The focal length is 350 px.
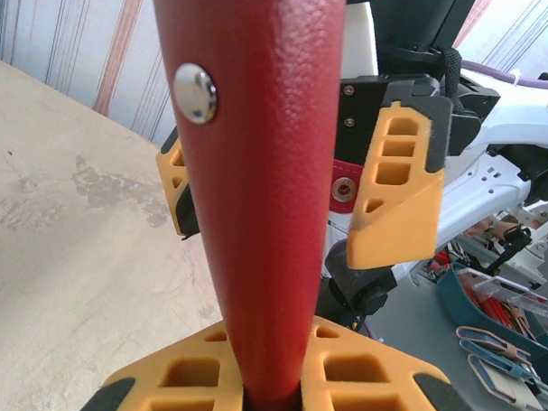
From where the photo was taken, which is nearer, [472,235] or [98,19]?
[98,19]

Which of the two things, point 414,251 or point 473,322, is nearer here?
point 414,251

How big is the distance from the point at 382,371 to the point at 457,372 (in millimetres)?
670

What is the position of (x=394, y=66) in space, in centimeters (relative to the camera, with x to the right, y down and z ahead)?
(7.2, -8.4, 21.2)

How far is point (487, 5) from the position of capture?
0.588 meters

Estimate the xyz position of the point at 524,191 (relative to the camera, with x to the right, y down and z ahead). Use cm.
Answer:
(29.8, -1.6, 42.0)

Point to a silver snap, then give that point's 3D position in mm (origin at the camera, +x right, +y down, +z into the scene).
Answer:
(195, 92), at (-9, -12, 39)

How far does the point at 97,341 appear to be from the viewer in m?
0.340

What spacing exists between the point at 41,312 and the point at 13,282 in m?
0.043

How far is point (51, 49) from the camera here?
2.225 ft

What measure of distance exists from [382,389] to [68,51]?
0.821 metres

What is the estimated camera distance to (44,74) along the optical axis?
2.305 ft

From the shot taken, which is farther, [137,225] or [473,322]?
[473,322]

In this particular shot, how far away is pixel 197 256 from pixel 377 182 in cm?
41.8

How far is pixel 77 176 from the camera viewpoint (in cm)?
50.0

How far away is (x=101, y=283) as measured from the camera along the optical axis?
392 mm

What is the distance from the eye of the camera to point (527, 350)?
0.693 meters

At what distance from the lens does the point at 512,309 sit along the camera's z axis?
29.76 inches
